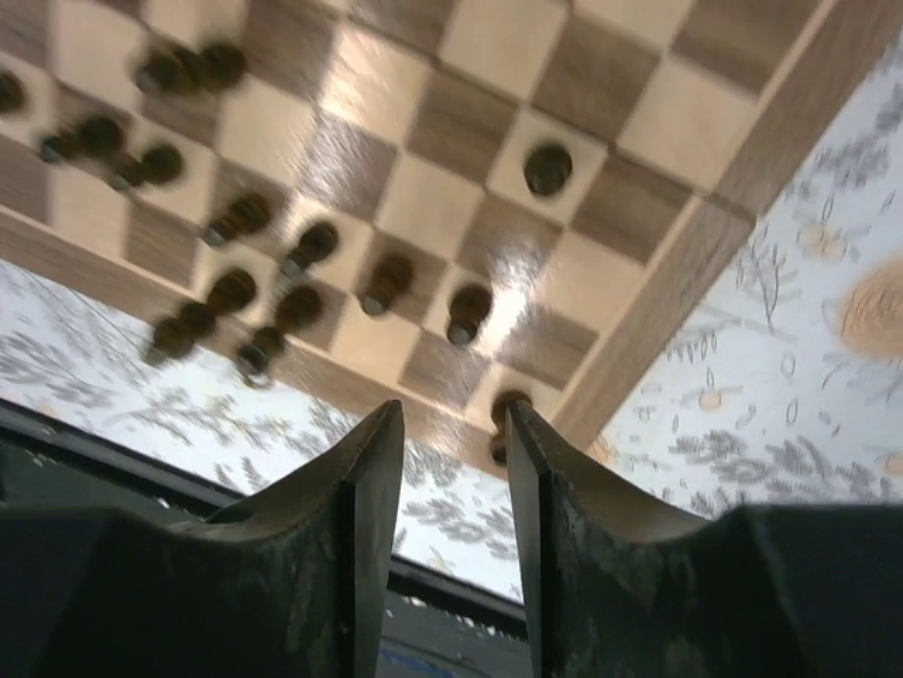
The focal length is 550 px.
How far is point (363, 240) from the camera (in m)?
0.203
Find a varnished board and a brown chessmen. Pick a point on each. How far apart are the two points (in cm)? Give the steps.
Varnished board: at (387, 119), depth ≈ 18.0 cm
Brown chessmen: at (177, 332), depth ≈ 17.9 cm
Difference across the image ≈ 9.8 cm
Depth difference = 18.0 - 17.9 = 0.1 cm
Distance = √(difference across the image² + depth difference²) = √(9.8² + 0.1²) = 9.8 cm
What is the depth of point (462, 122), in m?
0.177
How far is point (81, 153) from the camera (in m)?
0.184
